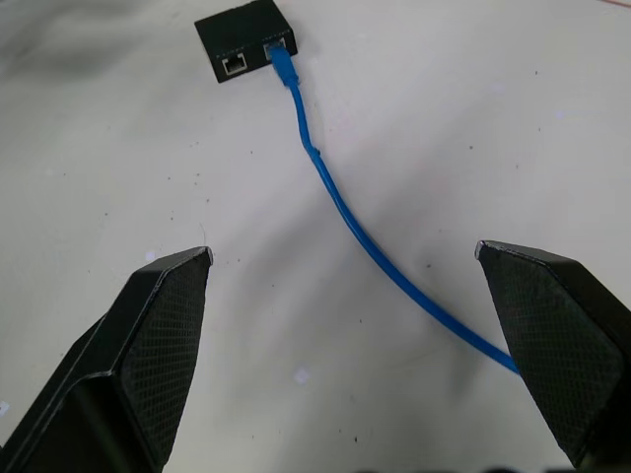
How far does the surface at column 271, row 280 lie from the point of view of this shot in metres? Digits only. 0.162
From the camera, how far is the surface at column 307, row 130 in metres? Digits only. 0.193
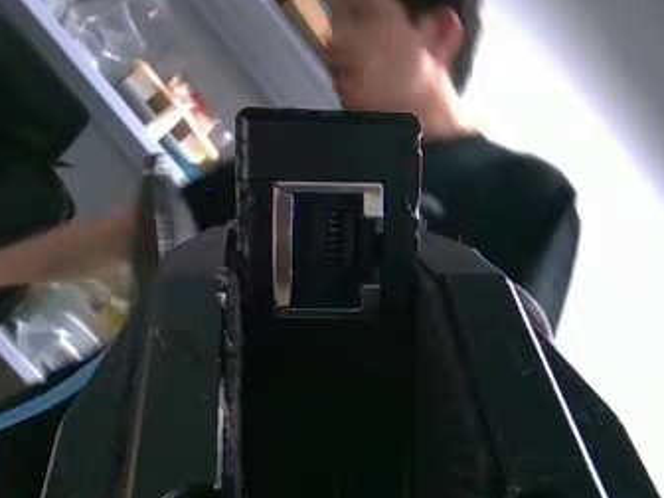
How far does the box at pixel column 325, row 445 lie from the point of view of this shot in metres? Digits only. 0.087
From the camera, how far is the surface at column 364, row 301 in metres? Digits only. 0.087
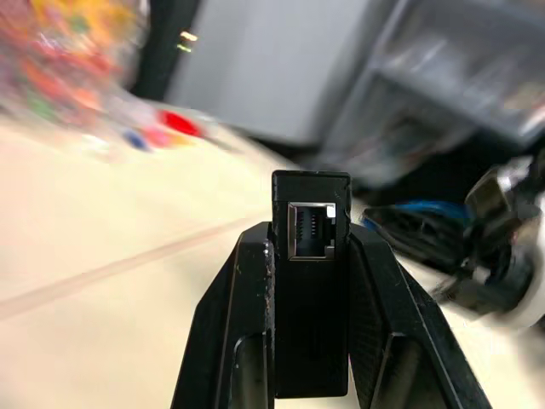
How far does the small black box at pixel column 312, row 290 lie from the point of view of this shot in metres? Digits only. 0.082
From the camera, how far is the surface at column 46, row 84 in metres? Digits only. 0.356
